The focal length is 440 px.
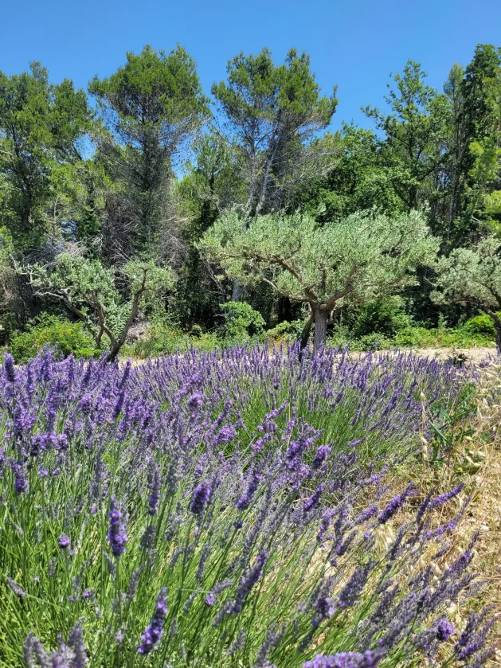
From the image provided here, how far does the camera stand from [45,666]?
63 centimetres

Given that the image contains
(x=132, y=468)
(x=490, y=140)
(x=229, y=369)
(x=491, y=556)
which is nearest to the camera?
(x=132, y=468)

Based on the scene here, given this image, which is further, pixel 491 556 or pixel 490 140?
pixel 490 140

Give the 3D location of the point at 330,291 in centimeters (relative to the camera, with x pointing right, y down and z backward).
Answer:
(177, -94, -973)

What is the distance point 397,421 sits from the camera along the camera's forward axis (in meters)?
2.98

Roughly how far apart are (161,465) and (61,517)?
0.41m

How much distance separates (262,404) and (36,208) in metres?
19.1

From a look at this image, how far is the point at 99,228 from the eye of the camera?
1795cm

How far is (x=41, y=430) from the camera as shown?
1.75 metres

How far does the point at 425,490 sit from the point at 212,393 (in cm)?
152

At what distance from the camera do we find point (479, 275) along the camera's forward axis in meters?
10.3

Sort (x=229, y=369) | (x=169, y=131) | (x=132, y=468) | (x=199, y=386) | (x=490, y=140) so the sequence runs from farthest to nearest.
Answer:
(x=169, y=131) > (x=490, y=140) > (x=229, y=369) > (x=199, y=386) > (x=132, y=468)

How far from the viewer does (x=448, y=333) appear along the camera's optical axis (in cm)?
1438

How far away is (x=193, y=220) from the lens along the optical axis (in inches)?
737

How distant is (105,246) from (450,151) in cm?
1571

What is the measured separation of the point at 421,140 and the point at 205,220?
10.7 meters

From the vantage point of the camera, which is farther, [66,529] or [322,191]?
[322,191]

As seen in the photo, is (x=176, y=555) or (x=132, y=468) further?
(x=132, y=468)

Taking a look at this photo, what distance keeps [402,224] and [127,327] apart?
21.0 ft

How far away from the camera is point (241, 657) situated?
3.69ft

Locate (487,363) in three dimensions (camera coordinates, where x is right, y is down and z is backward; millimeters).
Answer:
(2104, 261, -3876)

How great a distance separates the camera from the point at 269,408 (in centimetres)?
285

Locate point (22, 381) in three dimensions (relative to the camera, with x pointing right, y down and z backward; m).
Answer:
(-1.14, 0.24, -2.18)
